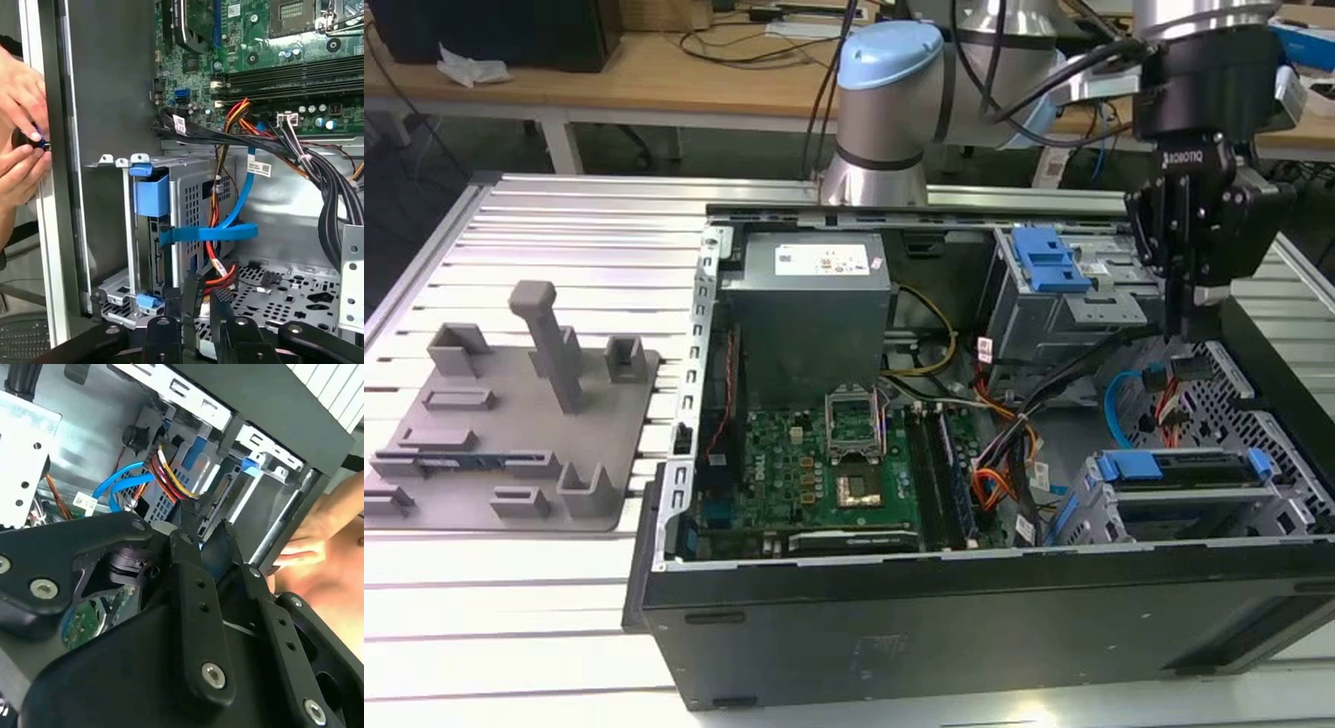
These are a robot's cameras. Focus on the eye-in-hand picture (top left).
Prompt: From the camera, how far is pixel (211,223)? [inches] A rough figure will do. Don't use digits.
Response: eleven inches

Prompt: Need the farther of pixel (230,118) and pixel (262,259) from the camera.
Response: pixel (262,259)

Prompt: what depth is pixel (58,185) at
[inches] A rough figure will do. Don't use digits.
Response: ten inches

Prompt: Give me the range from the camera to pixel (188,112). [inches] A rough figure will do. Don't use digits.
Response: fourteen inches

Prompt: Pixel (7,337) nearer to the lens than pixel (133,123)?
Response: nope

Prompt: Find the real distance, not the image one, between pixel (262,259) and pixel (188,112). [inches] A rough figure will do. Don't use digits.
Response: eight inches

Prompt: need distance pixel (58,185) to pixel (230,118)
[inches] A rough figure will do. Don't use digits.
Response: six inches

